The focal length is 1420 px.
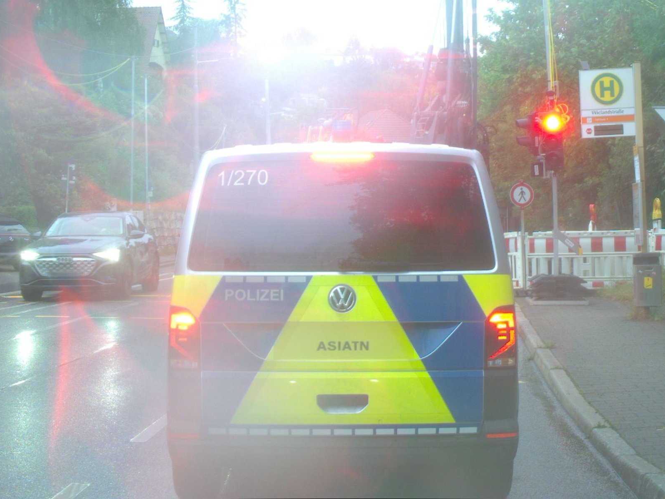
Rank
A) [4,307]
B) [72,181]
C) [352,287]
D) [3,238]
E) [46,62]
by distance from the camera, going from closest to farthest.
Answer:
[352,287], [4,307], [3,238], [72,181], [46,62]

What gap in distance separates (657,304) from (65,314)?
351 inches

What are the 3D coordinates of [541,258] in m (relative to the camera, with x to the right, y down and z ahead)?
(3.54, 0.15, 24.12)

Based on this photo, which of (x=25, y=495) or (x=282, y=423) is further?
(x=25, y=495)

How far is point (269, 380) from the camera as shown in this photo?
275 inches

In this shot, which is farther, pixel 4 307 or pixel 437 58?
pixel 437 58

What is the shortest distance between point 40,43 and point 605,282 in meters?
29.7

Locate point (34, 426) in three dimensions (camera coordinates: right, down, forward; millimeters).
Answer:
(-2237, 1317, 10728)

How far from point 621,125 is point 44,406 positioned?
1000 centimetres

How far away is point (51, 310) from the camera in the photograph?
73.6 ft

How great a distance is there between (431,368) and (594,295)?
15.5 meters

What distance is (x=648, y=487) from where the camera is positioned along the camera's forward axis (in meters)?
7.97

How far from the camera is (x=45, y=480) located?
8.56 m

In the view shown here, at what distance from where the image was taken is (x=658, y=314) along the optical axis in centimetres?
1893

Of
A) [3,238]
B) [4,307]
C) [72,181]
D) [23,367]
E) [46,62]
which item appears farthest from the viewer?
[46,62]

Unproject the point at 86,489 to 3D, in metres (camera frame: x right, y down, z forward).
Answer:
(-1.43, 1.38, 8.30)

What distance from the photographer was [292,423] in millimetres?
6983

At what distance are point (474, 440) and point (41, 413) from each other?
524 cm

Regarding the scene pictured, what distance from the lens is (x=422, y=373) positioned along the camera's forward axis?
23.0ft

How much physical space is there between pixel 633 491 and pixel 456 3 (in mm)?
50771

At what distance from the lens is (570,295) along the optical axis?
22.2 meters

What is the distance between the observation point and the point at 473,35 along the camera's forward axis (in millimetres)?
57896

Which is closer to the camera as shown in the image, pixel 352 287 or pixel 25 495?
pixel 352 287
